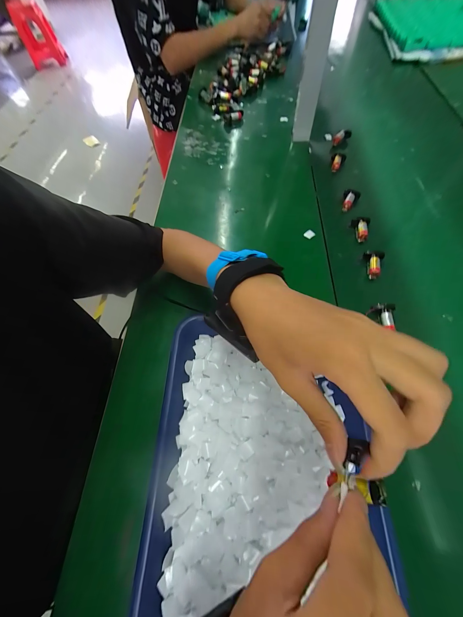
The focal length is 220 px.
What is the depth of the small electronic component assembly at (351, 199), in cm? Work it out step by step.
Endpoints: (348, 189), (348, 211)
Actual span ≈ 4.8 cm
Apparent span = 211 - 189 = 22 px
Depth = focal length × actual span / apparent span = 220 × 4.8 / 22 = 48.0 cm
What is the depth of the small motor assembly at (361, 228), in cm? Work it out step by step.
Endpoints: (360, 217), (360, 243)
Actual span ≈ 5.2 cm
Apparent span = 243 - 217 = 26 px
Depth = focal length × actual span / apparent span = 220 × 5.2 / 26 = 44.0 cm
